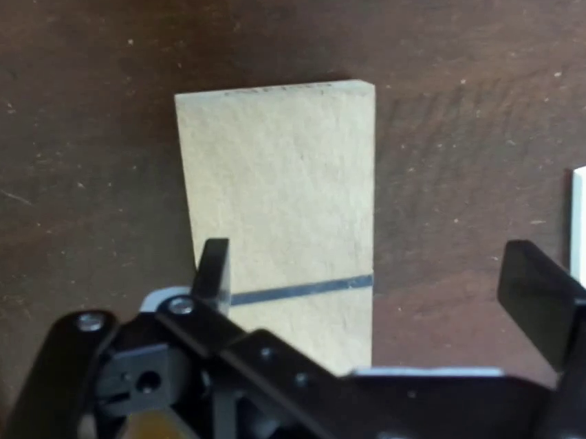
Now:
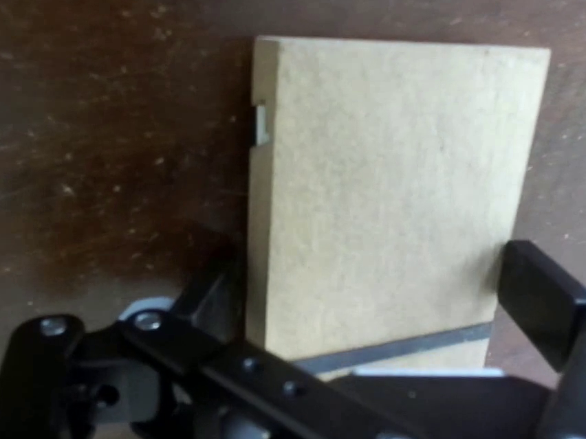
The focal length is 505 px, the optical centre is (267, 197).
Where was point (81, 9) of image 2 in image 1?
[82, 82]
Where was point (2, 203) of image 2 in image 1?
[44, 192]
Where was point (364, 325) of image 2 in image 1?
[266, 273]
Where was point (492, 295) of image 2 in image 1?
[365, 255]
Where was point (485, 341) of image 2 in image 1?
[369, 288]
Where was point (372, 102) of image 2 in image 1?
[249, 131]
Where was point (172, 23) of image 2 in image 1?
[135, 86]
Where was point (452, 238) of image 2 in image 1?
[325, 217]
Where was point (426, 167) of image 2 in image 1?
[295, 170]
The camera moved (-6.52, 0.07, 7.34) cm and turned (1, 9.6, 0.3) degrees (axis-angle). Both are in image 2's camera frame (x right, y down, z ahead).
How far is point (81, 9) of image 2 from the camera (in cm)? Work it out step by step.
Match in image 1: (82, 82)
Lens distortion: small
With the camera's turn undone = (82, 82) rotated by (-1, -9.6, -0.3) degrees = (-21, 84)
Disparity in x = -21 − 81 = -102 px
Pixels from centre = -21 − 267 = -288 px
Depth = (focal length × move right − pixels from centre × move ahead) ÷ disparity = (505 × (-6.52) − (-288) × 7.34) ÷ (-102) = (-3292.6 − (-2113.92)) ÷ (-102) = -1178.68 ÷ (-102) = 11.6 cm
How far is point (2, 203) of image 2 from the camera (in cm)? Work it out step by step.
Match in image 1: (44, 192)
Lens distortion: small
With the camera's turn undone = (44, 192) rotated by (-1, -9.6, -0.3) degrees = (-66, 202)
Disparity in x = -66 − 2 = -68 px
Pixels from centre = -66 − 267 = -333 px
Depth = (focal length × move right − pixels from centre × move ahead) ÷ disparity = (505 × (-6.52) − (-333) × 7.34) ÷ (-68) = (-3292.6 − (-2444.22)) ÷ (-68) = -848.38 ÷ (-68) = 12.5 cm
